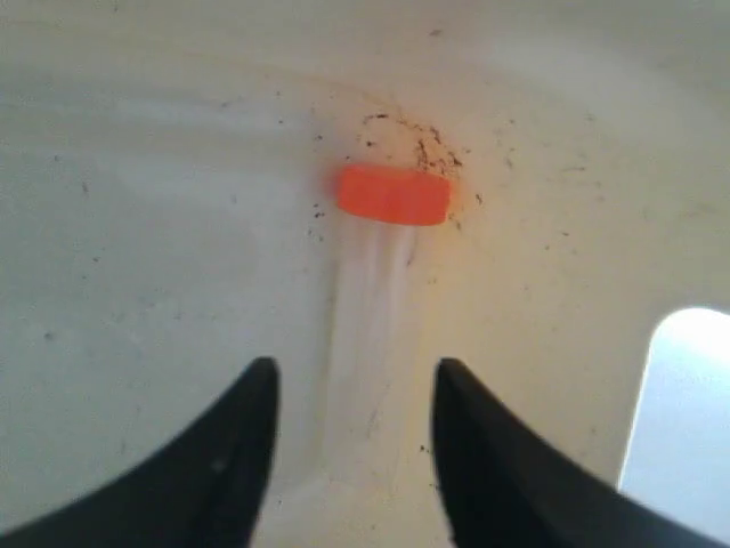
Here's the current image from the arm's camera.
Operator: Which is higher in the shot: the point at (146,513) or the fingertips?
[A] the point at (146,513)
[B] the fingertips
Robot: [B] the fingertips
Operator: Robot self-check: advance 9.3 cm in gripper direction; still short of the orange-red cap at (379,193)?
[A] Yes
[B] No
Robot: [B] No
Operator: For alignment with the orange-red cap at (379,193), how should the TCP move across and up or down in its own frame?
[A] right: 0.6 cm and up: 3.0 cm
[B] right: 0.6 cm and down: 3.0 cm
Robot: [A] right: 0.6 cm and up: 3.0 cm
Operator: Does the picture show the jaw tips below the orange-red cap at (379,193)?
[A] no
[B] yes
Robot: [B] yes
